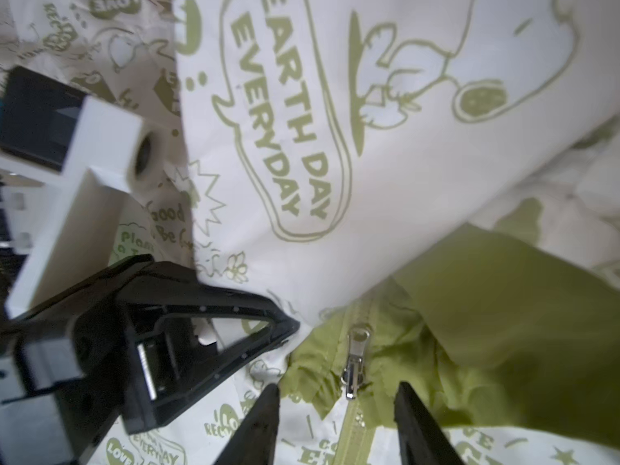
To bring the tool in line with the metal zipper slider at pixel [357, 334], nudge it right.
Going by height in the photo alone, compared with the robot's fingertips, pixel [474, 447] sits lower.
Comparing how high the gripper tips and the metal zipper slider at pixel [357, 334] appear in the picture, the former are lower.
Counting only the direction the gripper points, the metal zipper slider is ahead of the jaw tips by 0.044 metres.
